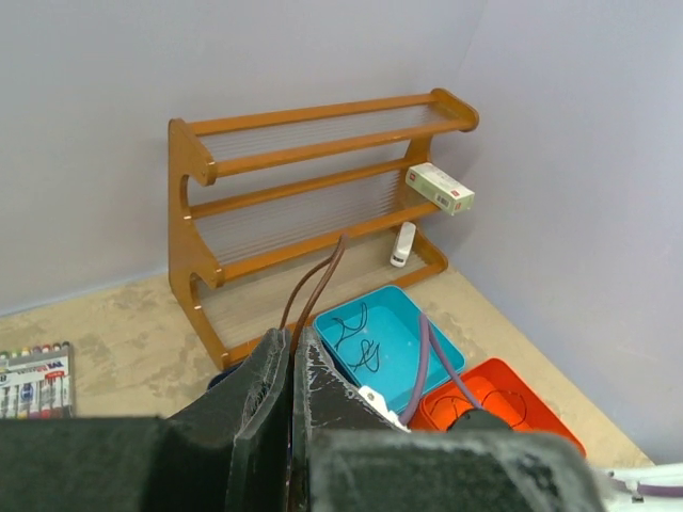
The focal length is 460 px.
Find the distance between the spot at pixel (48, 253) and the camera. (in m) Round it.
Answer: 0.61
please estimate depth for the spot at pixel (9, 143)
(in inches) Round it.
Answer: 19
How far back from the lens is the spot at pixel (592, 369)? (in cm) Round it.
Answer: 83
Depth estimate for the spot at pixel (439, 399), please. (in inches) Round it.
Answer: 28
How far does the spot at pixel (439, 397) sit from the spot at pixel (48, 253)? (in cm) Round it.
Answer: 60
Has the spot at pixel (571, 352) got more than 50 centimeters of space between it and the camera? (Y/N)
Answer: Y.
